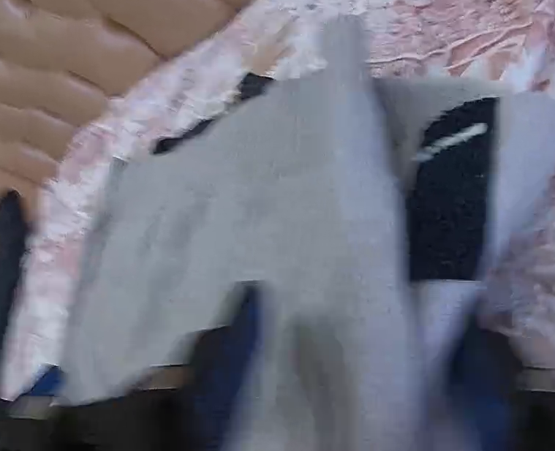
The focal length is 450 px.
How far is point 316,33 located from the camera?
0.790 ft

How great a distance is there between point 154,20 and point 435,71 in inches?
15.75

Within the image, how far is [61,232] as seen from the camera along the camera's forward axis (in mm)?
491

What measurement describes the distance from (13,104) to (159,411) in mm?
727

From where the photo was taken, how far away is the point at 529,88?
12.5 cm

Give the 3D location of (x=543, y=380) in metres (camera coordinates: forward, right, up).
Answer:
(0.071, 0.049, -0.031)

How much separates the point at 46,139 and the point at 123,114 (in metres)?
0.300

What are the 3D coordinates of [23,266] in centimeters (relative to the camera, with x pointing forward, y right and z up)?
(58.6, -37.5, -6.9)

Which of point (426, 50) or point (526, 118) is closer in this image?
point (526, 118)

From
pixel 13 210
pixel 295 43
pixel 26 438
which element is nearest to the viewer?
pixel 26 438

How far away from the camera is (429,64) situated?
0.164 m

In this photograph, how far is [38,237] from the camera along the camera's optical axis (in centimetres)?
58.1

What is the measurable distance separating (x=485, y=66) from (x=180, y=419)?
146 mm

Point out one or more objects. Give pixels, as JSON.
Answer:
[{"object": "grey sweater", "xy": [227, 198]}]

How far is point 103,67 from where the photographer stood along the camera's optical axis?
1.762 ft

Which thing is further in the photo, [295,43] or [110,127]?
[110,127]

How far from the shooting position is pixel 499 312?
0.110 metres

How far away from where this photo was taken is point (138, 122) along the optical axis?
17.29 inches
